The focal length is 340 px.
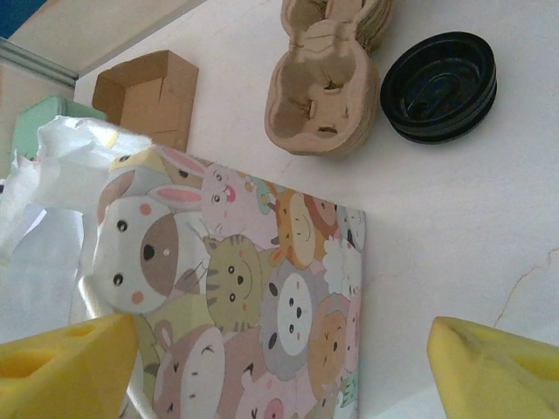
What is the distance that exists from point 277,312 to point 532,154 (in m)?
0.243

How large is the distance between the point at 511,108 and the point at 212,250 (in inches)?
11.07

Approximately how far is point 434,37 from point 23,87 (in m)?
0.859

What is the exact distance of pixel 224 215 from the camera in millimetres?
177

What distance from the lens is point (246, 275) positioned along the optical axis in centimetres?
18.4

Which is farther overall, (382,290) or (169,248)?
(382,290)

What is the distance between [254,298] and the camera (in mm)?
187

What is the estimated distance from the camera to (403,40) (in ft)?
1.155

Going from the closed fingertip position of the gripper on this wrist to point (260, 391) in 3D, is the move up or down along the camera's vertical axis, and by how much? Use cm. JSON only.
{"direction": "down", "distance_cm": 6.6}

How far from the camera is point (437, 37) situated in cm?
29.4

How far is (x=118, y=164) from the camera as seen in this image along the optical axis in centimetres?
14.5

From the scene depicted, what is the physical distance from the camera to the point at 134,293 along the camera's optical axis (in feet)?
0.422

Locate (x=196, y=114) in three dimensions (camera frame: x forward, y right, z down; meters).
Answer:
(0.524, -0.124, -0.145)

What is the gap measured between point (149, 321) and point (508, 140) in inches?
12.04

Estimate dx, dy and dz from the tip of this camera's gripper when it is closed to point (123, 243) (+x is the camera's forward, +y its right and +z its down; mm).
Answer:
(34, -59, -21)

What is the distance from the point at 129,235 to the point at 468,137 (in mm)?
295

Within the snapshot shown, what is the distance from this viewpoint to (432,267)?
30.5cm

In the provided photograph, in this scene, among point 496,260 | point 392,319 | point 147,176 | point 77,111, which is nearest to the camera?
point 147,176

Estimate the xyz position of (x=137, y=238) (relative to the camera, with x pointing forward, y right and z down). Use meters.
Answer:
(0.134, -0.055, 0.011)

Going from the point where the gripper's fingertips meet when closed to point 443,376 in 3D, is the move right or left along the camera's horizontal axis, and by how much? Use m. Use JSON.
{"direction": "right", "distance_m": 0.041}

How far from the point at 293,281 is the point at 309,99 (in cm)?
21.9

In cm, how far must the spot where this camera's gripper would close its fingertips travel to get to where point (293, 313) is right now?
13.0

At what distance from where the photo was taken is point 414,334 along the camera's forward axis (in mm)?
306

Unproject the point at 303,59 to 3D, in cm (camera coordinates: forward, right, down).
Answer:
(33.8, 2.5, -14.8)

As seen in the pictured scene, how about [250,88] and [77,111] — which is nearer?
[250,88]

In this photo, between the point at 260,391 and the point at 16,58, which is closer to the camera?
the point at 260,391

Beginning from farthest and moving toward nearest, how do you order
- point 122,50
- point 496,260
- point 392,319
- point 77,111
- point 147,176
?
point 122,50 → point 77,111 → point 392,319 → point 496,260 → point 147,176
